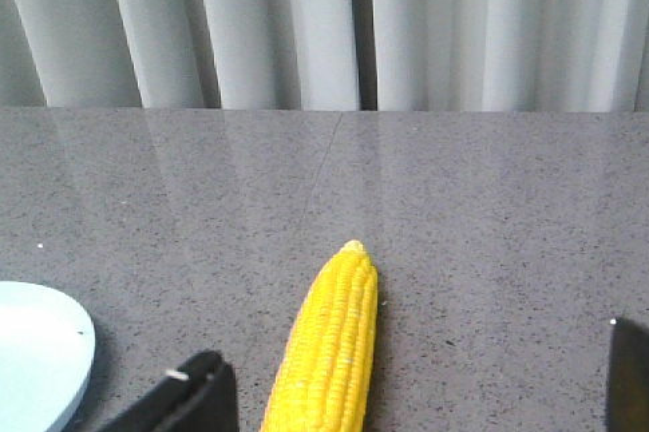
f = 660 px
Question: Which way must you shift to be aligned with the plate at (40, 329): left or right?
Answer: left

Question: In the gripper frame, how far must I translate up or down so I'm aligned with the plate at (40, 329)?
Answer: down: 14.4 centimeters

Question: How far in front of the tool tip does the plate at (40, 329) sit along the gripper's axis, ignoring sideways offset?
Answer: 26.6 centimeters

